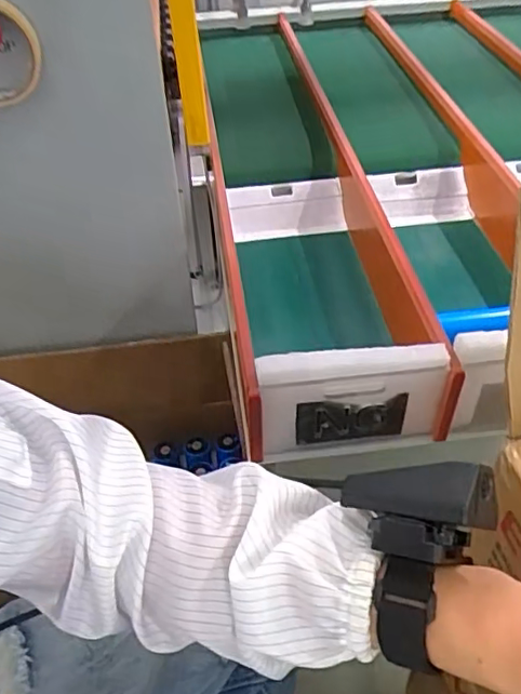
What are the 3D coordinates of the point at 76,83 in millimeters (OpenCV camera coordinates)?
(-217, -309, 751)

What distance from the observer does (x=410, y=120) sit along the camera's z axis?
1065 mm

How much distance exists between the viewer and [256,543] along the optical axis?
30.3cm

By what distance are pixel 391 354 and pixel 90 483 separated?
1.013 feet

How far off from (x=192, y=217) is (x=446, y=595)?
2.601 ft

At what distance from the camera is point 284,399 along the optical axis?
0.540m

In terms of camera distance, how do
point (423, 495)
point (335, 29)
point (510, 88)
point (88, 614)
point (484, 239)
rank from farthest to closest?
point (335, 29)
point (510, 88)
point (484, 239)
point (88, 614)
point (423, 495)

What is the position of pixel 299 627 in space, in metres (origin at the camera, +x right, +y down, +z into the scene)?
(0.019, 0.137, 0.294)

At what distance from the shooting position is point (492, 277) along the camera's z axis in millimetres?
855

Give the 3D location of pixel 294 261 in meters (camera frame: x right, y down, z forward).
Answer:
(0.047, -0.117, 0.859)

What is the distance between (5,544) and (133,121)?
2.018ft

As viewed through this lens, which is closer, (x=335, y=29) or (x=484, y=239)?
(x=484, y=239)

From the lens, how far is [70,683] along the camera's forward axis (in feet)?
1.631

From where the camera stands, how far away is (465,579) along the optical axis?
0.283 metres

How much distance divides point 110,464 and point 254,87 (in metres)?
0.965

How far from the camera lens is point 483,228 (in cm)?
87.6

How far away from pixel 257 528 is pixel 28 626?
0.321 meters

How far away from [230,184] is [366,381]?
0.495 metres

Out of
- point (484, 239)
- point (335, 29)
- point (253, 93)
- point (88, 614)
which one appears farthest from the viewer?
point (335, 29)

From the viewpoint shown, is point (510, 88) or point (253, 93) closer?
point (510, 88)

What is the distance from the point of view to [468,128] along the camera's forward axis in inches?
38.29

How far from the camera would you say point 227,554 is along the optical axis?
308 millimetres

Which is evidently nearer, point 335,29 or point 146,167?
point 146,167
